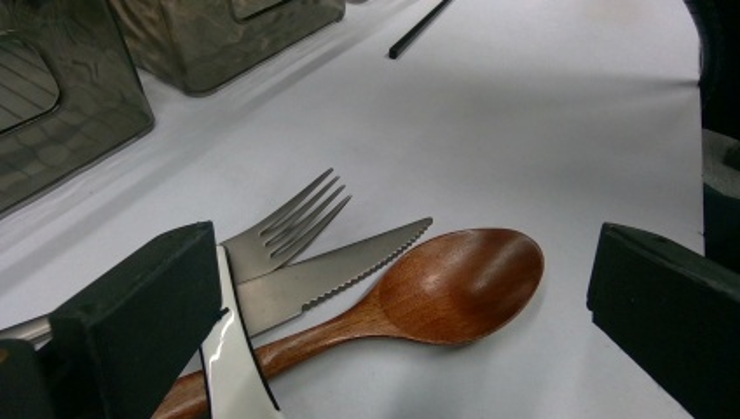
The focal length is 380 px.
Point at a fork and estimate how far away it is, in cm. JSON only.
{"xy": [294, 224], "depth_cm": 16.2}
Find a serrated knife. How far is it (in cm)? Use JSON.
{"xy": [348, 271], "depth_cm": 14.9}
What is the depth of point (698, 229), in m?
0.189
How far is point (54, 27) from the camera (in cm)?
13.6
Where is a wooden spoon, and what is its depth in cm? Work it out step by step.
Position in the image: (435, 283)
Edge pixels: (257, 354), (544, 259)
Size in the image = sqrt((544 - 257)^2 + (354 - 259)^2) = 302 px
True size: about 10.7 cm
Distance = focal length * true size / size in the image = 380 * 10.7 / 302 = 13.5 cm
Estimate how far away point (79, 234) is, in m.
0.148
